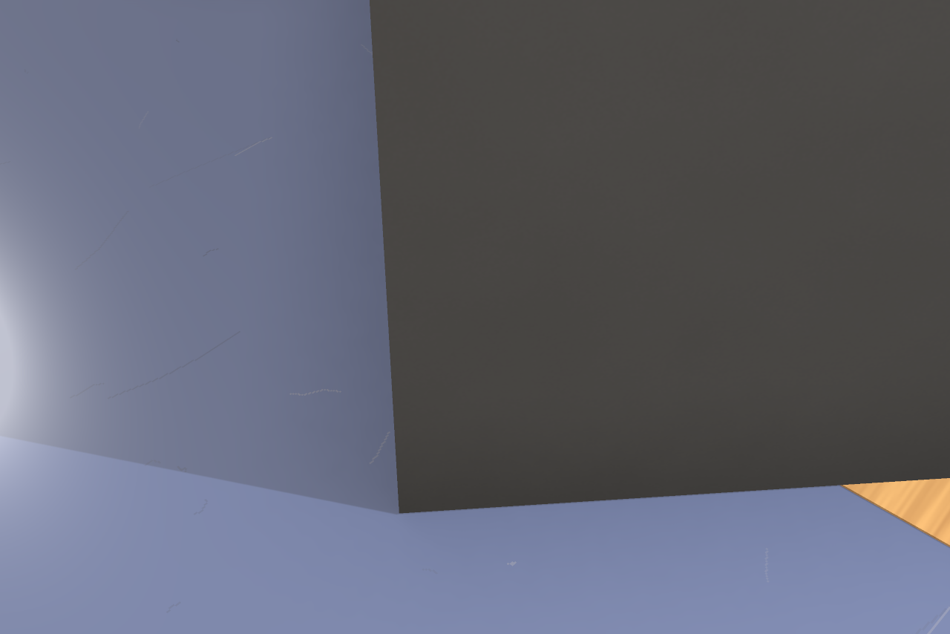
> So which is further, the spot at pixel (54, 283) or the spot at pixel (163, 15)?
The farther one is the spot at pixel (163, 15).
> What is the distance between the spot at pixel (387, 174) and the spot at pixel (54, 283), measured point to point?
I'd say 0.157m.
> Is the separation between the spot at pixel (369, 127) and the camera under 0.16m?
no
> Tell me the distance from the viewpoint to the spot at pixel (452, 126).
That's 0.208m.
